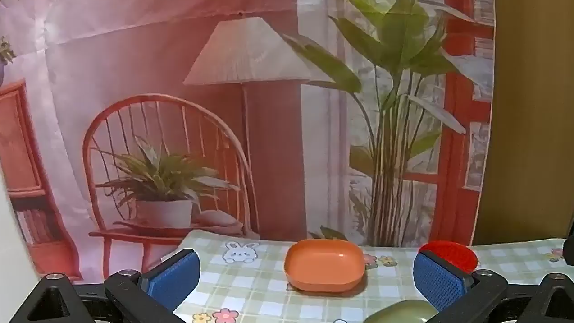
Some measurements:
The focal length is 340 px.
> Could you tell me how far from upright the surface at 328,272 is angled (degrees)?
88 deg.
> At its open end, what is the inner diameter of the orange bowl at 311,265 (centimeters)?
14.3 cm.
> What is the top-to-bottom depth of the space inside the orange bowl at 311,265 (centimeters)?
2.6 cm.
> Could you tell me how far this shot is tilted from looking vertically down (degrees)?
72 deg.
